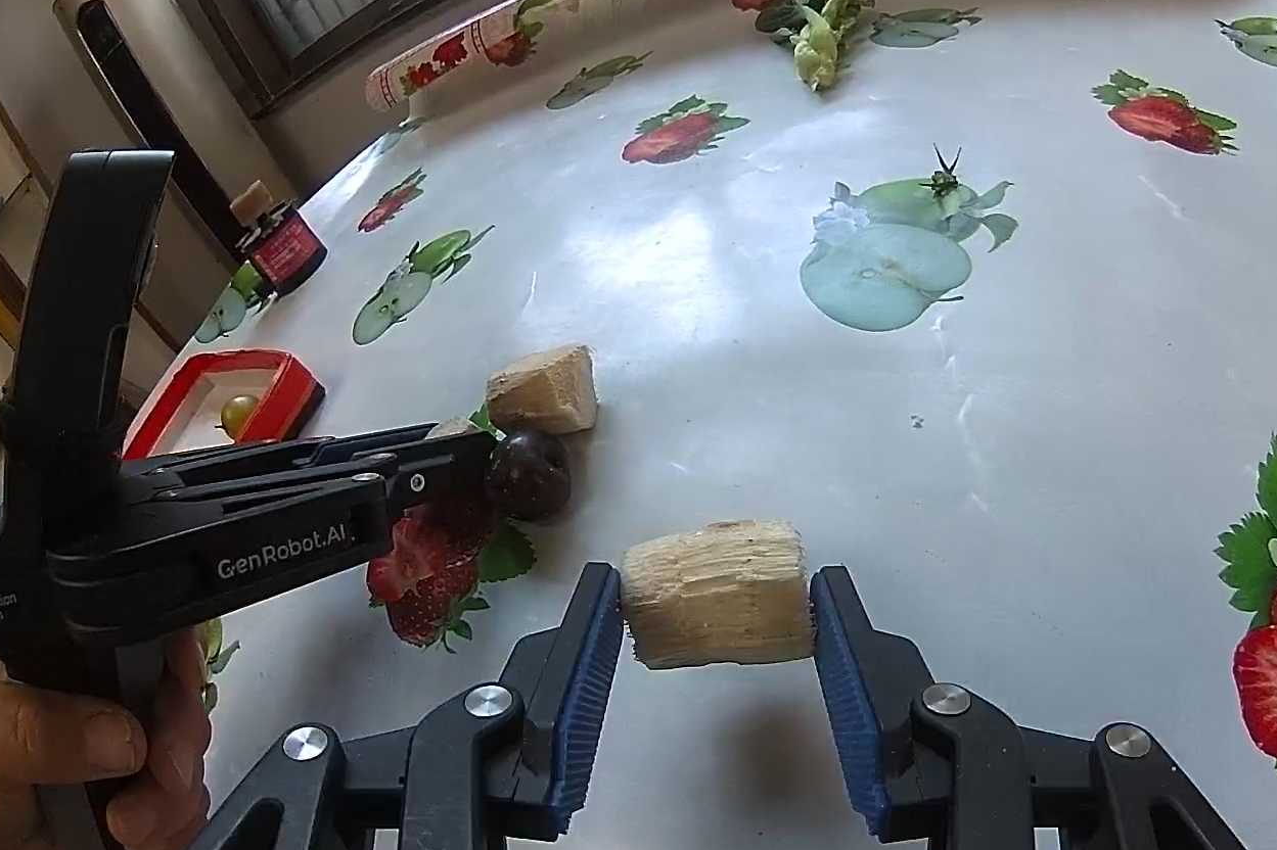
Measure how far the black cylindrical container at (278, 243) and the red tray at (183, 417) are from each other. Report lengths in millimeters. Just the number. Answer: 154
